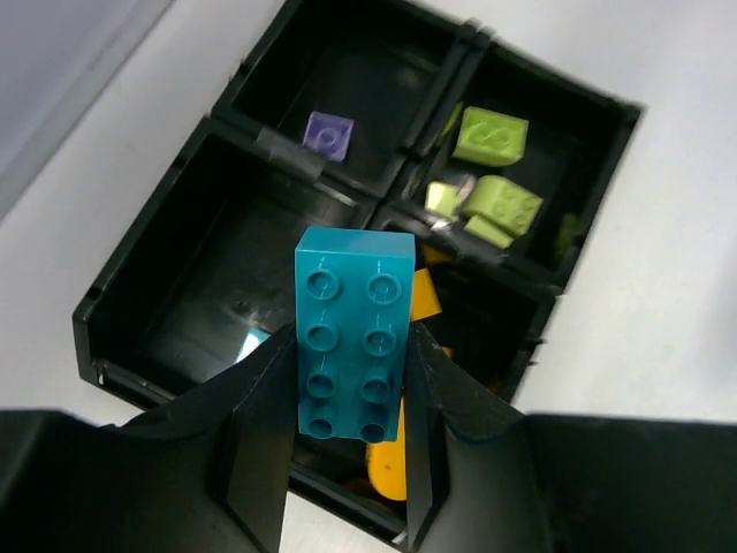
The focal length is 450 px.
**What's the depth to point (138, 166)? Roughly is fine. Don't use digits.**
thirty-four centimetres

**Kindly provide the distance between point (651, 209) and the tray @ (295, 165). Roughly is fine. Don't use digits.**
twenty-nine centimetres

**I want to know how far the tray @ (295, 165) is from the camera. Roughly is fine. Don't use digits.**
twenty-seven centimetres

**Which would the camera see as farther away: point (187, 380) or point (671, 177)?**
point (671, 177)

**Does point (704, 96) fall at a range of less than 20 centimetres from the camera? (Y/N)**
N

**When you look at this picture and think about how far things are from the camera, which would you say is nearer, point (359, 414) or point (600, 357)?**
point (359, 414)

**Point (651, 209) — depth? Roughly is fine. Don't use digits.**
thirty-six centimetres

**Estimate the real-world distance between point (704, 96) and point (359, 414). Roughly is fine. Don't use digits.**
forty-three centimetres

